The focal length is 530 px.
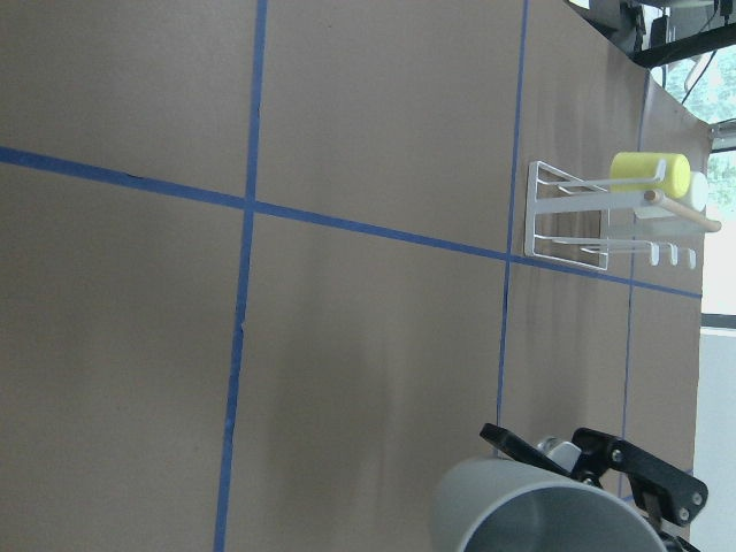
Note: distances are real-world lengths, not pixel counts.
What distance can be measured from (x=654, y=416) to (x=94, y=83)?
98.6cm

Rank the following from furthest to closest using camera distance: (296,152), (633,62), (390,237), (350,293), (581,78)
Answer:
(633,62), (581,78), (390,237), (350,293), (296,152)

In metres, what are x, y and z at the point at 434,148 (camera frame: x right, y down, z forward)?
(0.072, -0.144, 0.592)

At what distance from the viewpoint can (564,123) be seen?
76.3 cm

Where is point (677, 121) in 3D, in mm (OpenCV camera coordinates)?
(583, -298, 1005)

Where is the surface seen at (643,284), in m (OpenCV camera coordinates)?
(0.475, 0.010, 0.925)

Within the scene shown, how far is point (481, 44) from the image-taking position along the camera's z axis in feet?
2.100

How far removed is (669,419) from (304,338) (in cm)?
82.1

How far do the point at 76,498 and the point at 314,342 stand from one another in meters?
0.217

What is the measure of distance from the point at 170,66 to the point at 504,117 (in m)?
0.422

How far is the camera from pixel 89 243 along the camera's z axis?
1.208 ft

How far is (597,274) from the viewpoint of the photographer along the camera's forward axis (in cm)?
83.1

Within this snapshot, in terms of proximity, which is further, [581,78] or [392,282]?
[581,78]

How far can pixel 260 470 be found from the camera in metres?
0.454

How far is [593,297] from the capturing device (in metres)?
0.818

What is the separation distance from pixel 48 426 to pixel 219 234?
7.05 inches

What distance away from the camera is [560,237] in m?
0.735

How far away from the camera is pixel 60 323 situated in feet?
1.171

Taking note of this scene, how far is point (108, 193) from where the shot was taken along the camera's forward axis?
375mm

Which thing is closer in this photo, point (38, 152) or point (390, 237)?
point (38, 152)

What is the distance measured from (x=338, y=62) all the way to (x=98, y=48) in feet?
0.702

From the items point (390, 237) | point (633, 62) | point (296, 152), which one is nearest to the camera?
point (296, 152)

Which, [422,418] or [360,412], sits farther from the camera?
[422,418]
